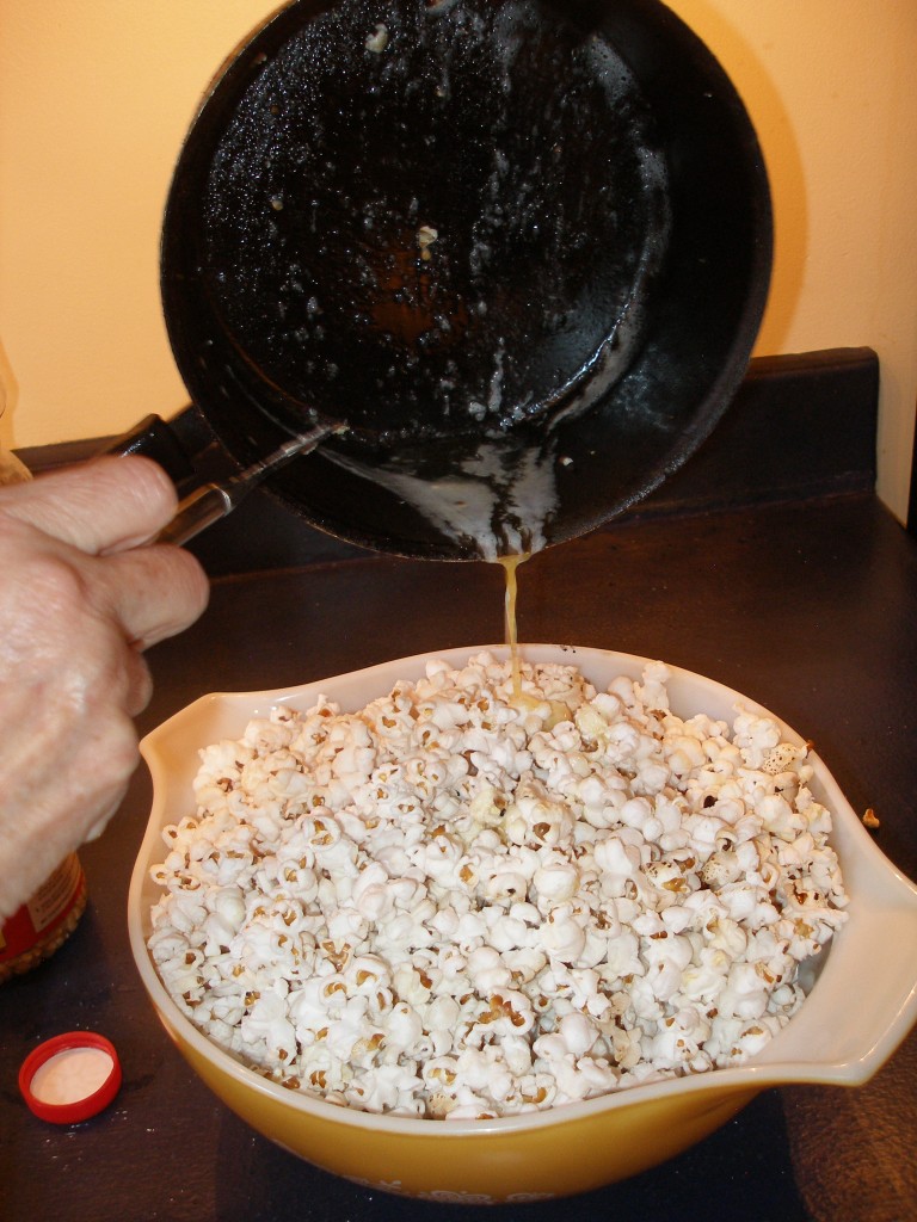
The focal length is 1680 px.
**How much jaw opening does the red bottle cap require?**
1.5 inches

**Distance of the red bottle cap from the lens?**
24.2 inches

